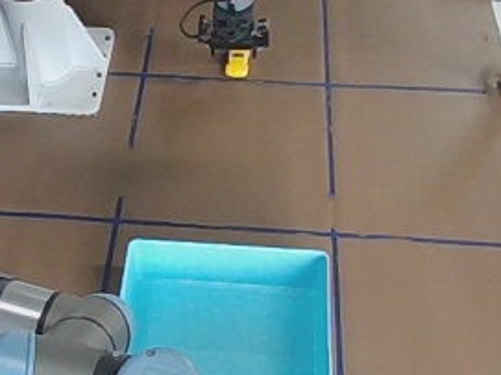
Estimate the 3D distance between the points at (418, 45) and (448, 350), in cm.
76.9
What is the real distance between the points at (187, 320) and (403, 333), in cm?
35.6
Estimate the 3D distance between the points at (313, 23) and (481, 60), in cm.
38.4
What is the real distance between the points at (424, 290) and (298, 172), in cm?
33.0
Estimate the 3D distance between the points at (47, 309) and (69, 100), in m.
0.800
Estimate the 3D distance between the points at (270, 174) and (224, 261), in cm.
25.9
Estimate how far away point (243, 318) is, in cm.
112.7
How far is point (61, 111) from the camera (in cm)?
140.8
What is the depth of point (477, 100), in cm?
144.3
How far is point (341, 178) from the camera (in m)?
1.314
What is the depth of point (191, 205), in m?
1.275
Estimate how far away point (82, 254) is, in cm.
121.3
